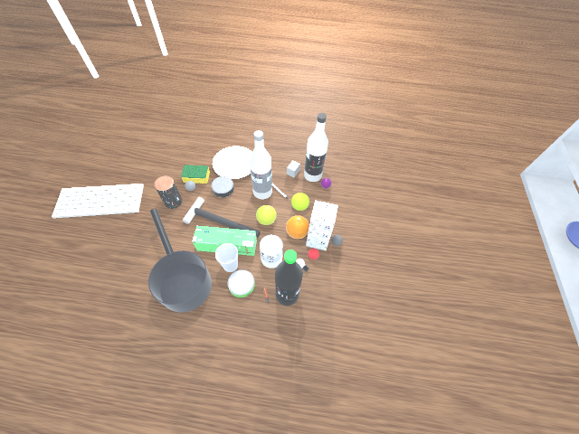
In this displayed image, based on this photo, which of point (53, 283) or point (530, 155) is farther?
point (530, 155)

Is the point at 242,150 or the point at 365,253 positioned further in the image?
the point at 242,150

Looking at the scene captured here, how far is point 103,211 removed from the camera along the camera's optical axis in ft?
3.60

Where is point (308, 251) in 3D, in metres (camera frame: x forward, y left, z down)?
(1.022, -0.067, 0.120)

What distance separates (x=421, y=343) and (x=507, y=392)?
9.91 inches

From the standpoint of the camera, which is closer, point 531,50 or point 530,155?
point 530,155

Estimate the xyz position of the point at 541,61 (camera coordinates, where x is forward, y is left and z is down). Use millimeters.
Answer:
(1762, -1492, -919)

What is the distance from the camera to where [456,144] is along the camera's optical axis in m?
1.37

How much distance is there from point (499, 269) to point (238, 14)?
6.761ft

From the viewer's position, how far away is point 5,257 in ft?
3.30

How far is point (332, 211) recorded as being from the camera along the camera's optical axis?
0.92 meters

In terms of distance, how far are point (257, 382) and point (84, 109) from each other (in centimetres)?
142.7

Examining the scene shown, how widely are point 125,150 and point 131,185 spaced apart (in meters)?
0.22

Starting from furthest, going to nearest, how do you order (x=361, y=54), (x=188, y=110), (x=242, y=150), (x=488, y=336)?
(x=361, y=54), (x=188, y=110), (x=242, y=150), (x=488, y=336)

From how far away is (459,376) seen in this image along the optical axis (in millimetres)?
860

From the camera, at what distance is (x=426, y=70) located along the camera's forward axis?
5.486 feet

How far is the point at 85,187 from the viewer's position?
1.15m

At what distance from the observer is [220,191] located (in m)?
1.14

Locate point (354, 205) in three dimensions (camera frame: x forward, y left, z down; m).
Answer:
(1.166, -0.253, -0.044)

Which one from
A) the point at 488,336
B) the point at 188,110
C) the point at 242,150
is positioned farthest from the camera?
the point at 188,110

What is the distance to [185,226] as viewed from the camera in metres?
1.09

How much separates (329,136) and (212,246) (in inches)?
29.34

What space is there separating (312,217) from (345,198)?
323 millimetres
